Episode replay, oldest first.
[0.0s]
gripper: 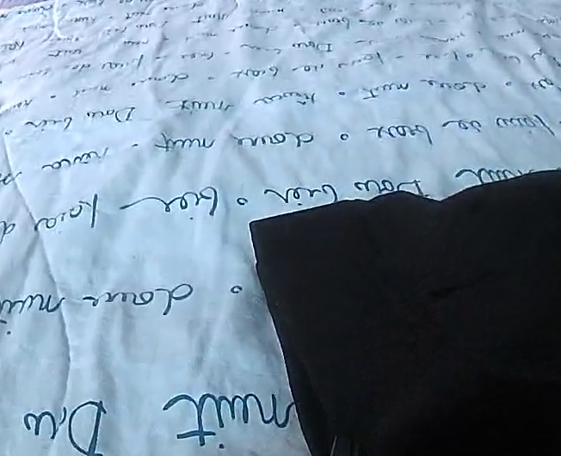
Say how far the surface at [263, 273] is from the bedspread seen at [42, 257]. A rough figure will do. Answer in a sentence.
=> The Euclidean distance from the surface at [263, 273] to the bedspread seen at [42, 257] measures 112 mm.
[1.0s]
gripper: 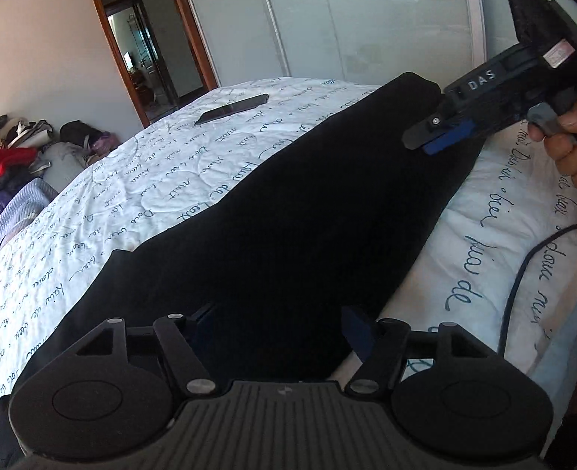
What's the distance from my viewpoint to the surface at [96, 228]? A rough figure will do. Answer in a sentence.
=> The distance between the camera and the surface at [96, 228] comes out to 338 mm.
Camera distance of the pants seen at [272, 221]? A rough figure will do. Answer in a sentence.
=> The camera sees the pants seen at [272, 221] at a depth of 216 mm.
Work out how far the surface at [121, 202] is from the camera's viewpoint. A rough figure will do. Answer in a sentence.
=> Seen from the camera, the surface at [121, 202] lies at a depth of 373 mm.
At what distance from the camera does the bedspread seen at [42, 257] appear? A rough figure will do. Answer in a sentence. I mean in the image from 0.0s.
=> The distance between the lens and the bedspread seen at [42, 257] is 289 mm.
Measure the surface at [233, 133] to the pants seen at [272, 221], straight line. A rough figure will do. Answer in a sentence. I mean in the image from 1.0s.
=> The pants seen at [272, 221] lie at a distance from the surface at [233, 133] of about 281 mm.
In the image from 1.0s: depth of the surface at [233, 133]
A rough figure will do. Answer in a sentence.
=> By my estimate, the surface at [233, 133] is 435 mm from the camera.
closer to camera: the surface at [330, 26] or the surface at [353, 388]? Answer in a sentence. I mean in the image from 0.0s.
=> When the surface at [330, 26] and the surface at [353, 388] are compared by distance to the camera, the closer is the surface at [353, 388].
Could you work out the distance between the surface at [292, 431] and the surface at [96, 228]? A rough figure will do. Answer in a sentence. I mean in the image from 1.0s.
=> A straight line from the surface at [292, 431] to the surface at [96, 228] would be 409 mm long.
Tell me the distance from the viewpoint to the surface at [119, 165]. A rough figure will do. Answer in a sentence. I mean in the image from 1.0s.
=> The camera is separated from the surface at [119, 165] by 514 mm.
